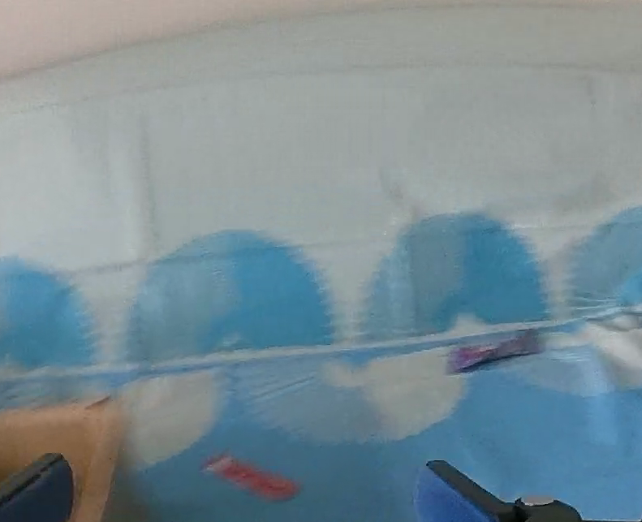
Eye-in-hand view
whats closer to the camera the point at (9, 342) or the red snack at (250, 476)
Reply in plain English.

It's the red snack at (250, 476).

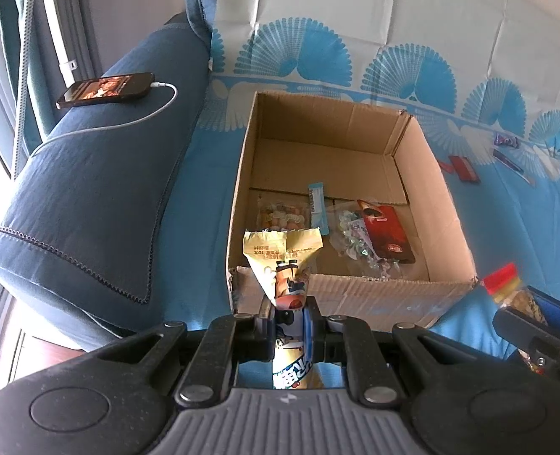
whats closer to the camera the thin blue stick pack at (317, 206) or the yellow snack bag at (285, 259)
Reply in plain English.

It's the yellow snack bag.

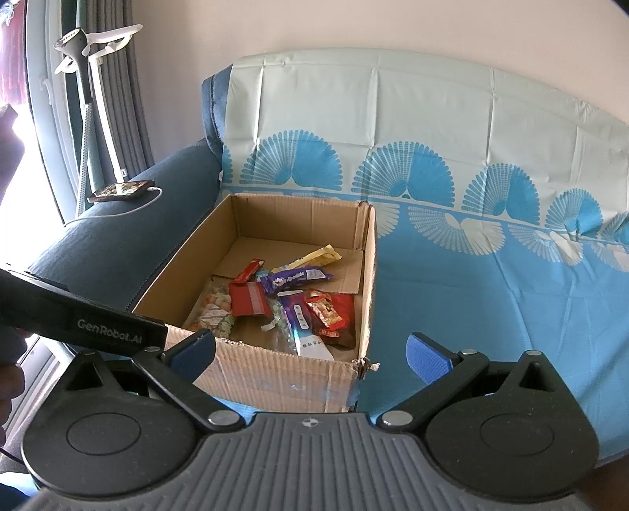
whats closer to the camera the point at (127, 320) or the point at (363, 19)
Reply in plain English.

It's the point at (127, 320).

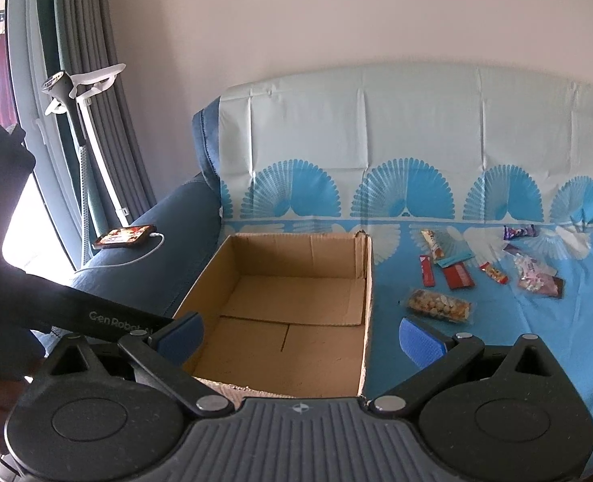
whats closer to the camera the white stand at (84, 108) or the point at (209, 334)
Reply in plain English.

It's the point at (209, 334).

